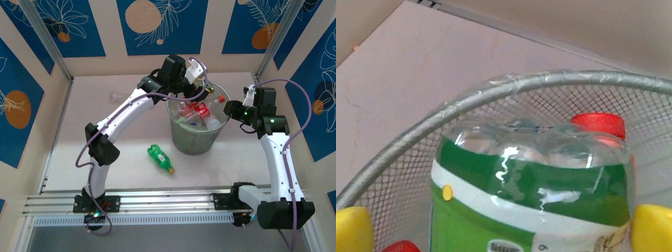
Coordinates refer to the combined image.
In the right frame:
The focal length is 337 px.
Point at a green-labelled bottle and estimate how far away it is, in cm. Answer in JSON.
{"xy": [529, 211], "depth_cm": 8.1}
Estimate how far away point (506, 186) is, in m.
0.08
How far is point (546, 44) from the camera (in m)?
0.63
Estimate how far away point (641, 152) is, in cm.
20.3
